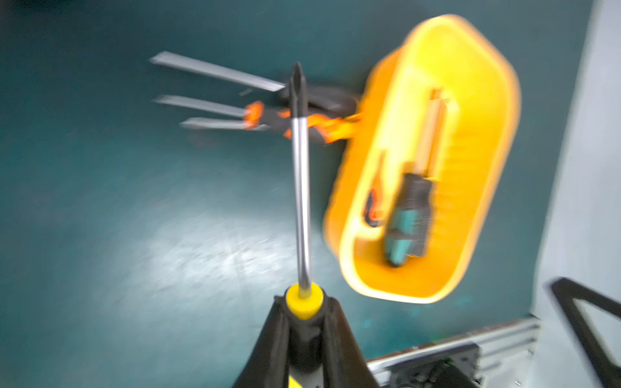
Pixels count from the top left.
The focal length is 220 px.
Could you estimate how far the screwdriver @ <299, 188> is from the camera?
Options: 47mm | 32mm | 68mm
68mm
How far off is point <320, 76> from whoever took this picture?
Options: 222mm | 476mm | 1019mm
222mm
Give an estimate of the distance between point <428, 295> and the screwdriver @ <299, 188>.
Options: 242mm | 147mm
242mm
How far away from the viewer does the box @ <484, 141> sit?
Options: 66mm | 252mm | 129mm
252mm
In this picture, how far from the camera is point <305, 168>?
Options: 113mm | 67mm
67mm
Point <254, 272> is how far from the camera?
Options: 226mm | 124mm
226mm
Estimate the distance from the camera to point <402, 182>.
Options: 537mm | 270mm | 68mm | 136mm
270mm
